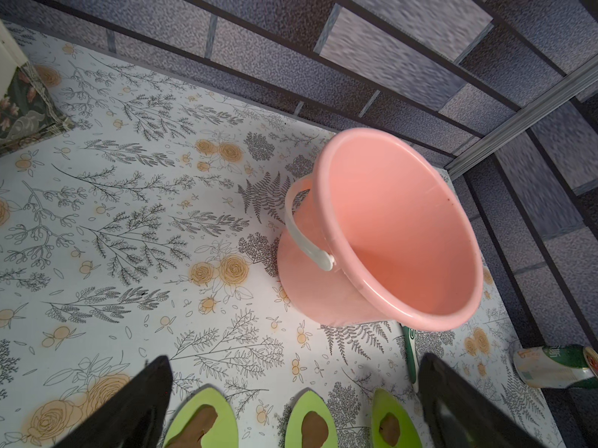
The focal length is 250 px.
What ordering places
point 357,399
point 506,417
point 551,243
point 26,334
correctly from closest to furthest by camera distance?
1. point 506,417
2. point 26,334
3. point 357,399
4. point 551,243

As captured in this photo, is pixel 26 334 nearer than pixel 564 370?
Yes

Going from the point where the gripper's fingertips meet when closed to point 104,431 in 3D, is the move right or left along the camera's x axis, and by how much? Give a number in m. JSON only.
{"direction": "left", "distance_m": 0.048}

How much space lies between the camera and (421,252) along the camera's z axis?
0.347 meters

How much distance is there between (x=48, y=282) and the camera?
24.9cm

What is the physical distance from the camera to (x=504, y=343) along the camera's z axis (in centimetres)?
54.5

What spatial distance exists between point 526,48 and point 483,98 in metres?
0.109

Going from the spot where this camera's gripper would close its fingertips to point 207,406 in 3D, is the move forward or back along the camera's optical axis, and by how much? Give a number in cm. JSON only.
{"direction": "forward", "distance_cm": 16.8}

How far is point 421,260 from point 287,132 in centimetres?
33.7

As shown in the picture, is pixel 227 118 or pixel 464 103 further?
pixel 464 103

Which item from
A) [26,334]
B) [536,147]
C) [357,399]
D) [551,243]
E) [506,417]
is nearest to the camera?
[506,417]

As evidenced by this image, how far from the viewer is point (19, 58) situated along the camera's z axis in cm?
23.7

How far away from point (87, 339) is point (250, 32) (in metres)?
0.475

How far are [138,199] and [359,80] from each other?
473mm

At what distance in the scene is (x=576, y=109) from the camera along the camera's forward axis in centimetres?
58.8

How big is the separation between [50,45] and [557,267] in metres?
1.030

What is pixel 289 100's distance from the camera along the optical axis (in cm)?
55.3

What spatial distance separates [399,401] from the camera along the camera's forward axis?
372 millimetres

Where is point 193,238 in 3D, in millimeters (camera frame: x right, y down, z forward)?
(-143, 18, 336)

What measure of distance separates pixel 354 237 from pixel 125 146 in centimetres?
37.0

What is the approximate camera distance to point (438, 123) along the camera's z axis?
0.669m

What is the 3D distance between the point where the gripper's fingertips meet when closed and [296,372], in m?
0.262

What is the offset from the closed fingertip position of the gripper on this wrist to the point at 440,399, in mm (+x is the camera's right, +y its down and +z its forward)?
(47, 2, -15)

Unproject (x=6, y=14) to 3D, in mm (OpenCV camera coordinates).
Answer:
(-424, -286, 352)

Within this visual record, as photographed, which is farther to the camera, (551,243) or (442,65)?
(551,243)

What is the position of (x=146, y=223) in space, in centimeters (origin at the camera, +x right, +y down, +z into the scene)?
(-19.5, -0.1, 31.6)

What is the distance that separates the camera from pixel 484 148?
0.736 metres
